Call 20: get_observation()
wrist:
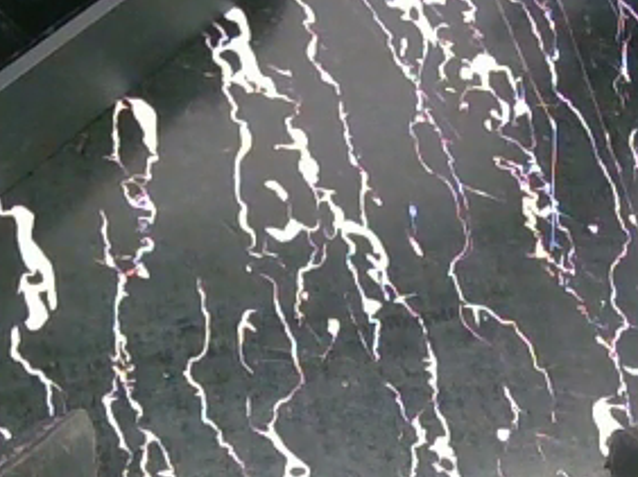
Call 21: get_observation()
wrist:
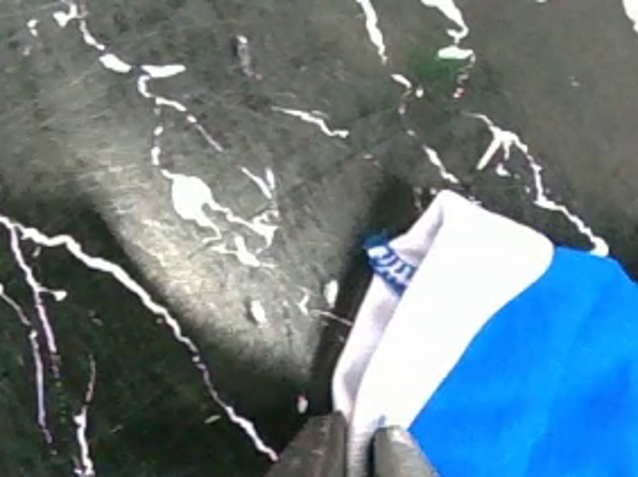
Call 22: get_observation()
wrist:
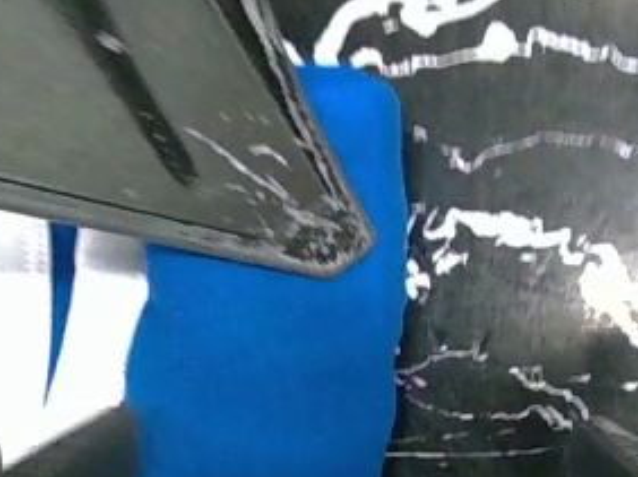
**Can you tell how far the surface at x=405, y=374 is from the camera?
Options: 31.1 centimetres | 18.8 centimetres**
18.8 centimetres

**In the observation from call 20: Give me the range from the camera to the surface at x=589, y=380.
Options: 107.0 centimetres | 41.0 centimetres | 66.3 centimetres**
41.0 centimetres

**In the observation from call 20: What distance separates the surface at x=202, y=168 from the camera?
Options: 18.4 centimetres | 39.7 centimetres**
39.7 centimetres

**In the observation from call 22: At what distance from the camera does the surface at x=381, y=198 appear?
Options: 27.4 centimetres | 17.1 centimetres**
17.1 centimetres

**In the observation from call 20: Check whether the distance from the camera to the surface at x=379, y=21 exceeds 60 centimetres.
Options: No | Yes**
No

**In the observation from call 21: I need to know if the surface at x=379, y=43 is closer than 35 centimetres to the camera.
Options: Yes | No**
Yes

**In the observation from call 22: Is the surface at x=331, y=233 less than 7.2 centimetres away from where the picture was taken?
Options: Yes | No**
No

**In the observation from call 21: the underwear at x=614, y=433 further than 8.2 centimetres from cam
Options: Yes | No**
Yes

